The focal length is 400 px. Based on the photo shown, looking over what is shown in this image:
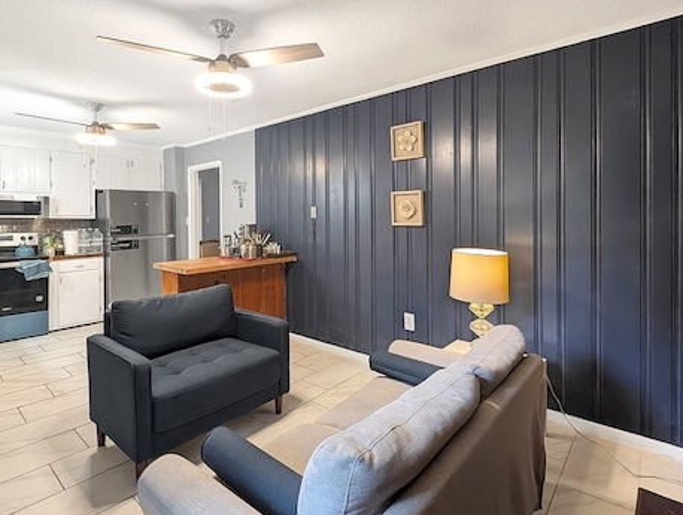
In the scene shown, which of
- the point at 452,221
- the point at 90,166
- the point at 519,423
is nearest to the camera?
the point at 519,423

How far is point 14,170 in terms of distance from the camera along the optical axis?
14.9ft

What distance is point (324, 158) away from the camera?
157 inches

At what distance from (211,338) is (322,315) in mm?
1513

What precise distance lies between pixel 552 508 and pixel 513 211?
1.76 m

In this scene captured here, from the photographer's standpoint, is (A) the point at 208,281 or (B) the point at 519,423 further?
(A) the point at 208,281

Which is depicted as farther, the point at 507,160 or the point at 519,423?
the point at 507,160

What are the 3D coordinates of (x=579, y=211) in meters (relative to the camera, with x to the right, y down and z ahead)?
(1.51, -0.30, 2.53)

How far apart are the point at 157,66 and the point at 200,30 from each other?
743 millimetres

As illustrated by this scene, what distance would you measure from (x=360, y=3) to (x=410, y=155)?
4.60 ft

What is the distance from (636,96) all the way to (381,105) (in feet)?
6.12

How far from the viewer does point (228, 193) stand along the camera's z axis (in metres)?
5.14

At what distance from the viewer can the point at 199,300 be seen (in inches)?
108

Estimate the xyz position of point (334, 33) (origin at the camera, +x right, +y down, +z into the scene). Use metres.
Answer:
(-0.04, -1.39, 2.41)

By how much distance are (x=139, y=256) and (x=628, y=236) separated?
18.0 feet

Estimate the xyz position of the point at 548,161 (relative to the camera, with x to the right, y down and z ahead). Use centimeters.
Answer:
(136, -64, 263)

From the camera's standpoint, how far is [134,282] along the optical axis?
213 inches

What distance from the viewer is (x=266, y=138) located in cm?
457

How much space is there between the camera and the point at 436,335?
331cm

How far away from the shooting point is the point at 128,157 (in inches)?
219

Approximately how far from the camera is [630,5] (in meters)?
2.12

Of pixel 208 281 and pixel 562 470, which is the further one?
pixel 208 281

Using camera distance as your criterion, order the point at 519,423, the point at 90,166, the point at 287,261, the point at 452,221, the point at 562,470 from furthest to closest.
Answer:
the point at 90,166 → the point at 287,261 → the point at 452,221 → the point at 562,470 → the point at 519,423
